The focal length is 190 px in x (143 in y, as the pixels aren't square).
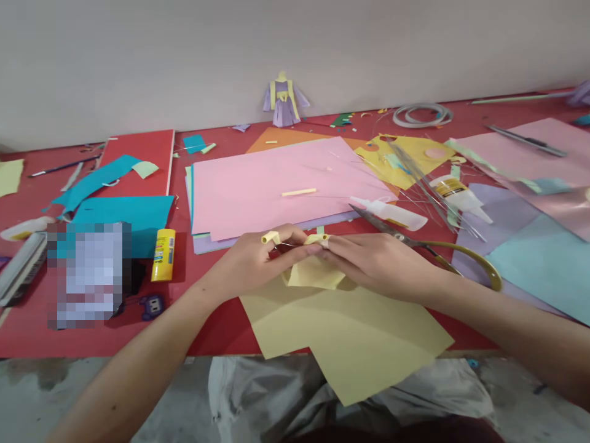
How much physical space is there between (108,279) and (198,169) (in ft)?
0.912

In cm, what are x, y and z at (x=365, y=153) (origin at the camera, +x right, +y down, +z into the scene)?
(12.6, -16.6, 37.6)

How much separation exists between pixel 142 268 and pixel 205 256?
0.097 meters

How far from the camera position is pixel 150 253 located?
0.270m

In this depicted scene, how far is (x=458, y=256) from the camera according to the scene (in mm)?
279

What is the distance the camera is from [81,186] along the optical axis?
1.032 ft

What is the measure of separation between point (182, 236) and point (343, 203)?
0.263 metres

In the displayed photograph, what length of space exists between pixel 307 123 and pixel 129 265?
1.575 ft

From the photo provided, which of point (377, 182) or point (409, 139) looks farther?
point (409, 139)

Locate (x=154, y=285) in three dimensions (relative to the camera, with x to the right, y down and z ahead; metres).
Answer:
(-0.198, 0.120, 0.248)

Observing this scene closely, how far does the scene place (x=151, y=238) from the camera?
280 millimetres

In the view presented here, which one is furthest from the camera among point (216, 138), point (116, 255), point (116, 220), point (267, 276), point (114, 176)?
point (216, 138)

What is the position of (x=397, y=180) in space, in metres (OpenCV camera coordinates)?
(0.165, -0.090, 0.344)

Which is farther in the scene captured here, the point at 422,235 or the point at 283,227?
the point at 422,235

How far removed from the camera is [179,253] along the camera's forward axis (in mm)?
274

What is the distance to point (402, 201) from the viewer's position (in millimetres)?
322

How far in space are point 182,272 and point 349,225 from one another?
0.854 ft

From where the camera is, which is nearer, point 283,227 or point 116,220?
point 283,227

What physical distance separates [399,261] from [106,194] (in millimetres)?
473

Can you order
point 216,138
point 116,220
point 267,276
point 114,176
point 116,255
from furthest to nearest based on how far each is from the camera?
1. point 216,138
2. point 114,176
3. point 116,220
4. point 116,255
5. point 267,276

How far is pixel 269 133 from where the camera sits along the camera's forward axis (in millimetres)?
407

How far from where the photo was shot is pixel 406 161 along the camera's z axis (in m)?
0.366

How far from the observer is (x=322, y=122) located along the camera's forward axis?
429 millimetres
